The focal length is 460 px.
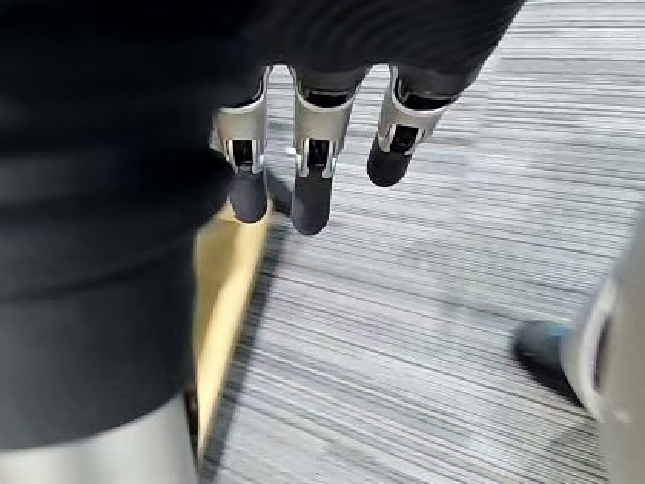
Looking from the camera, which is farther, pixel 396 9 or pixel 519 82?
pixel 519 82

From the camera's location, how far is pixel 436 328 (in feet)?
1.988

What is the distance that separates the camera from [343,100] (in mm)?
131

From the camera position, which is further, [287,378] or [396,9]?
[287,378]

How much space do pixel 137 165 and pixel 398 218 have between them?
61.8 centimetres

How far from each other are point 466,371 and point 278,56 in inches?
22.27

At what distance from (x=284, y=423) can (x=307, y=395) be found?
0.052 m

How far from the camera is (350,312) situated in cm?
65.0

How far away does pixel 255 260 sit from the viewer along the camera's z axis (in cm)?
60.7

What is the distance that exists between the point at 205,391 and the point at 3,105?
590 mm

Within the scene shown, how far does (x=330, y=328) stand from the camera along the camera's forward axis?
655 millimetres

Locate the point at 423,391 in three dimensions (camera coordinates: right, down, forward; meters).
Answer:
(0.123, 0.186, 0.594)

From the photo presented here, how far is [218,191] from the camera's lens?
2.38 inches

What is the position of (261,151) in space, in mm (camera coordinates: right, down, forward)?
(-20, -29, 149)

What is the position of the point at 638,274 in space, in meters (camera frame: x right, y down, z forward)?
(0.111, 0.011, 0.176)

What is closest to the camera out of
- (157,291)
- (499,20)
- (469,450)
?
(157,291)

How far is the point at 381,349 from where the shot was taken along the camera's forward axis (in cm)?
62.4

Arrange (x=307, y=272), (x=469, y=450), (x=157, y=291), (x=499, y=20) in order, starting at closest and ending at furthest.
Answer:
(x=157, y=291)
(x=499, y=20)
(x=469, y=450)
(x=307, y=272)

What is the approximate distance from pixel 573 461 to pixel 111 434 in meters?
0.593

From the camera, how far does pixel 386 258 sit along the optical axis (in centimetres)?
64.9

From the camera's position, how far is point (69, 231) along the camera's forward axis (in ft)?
0.156

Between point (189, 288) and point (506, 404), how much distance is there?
57.5 cm
